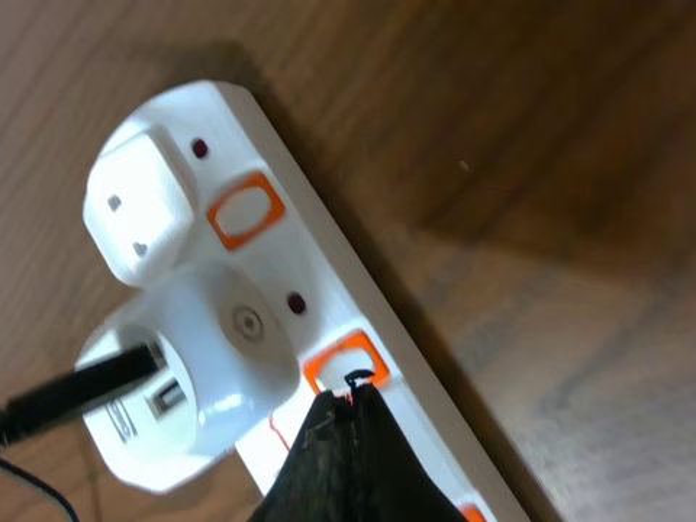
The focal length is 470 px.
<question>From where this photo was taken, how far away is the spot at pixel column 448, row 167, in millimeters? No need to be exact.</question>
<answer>132</answer>
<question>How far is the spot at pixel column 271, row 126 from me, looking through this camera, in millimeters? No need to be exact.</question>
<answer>152</answer>
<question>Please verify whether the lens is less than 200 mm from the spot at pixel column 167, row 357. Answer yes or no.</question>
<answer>Yes.</answer>
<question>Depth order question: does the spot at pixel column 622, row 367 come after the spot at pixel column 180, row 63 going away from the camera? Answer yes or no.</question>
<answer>No.</answer>
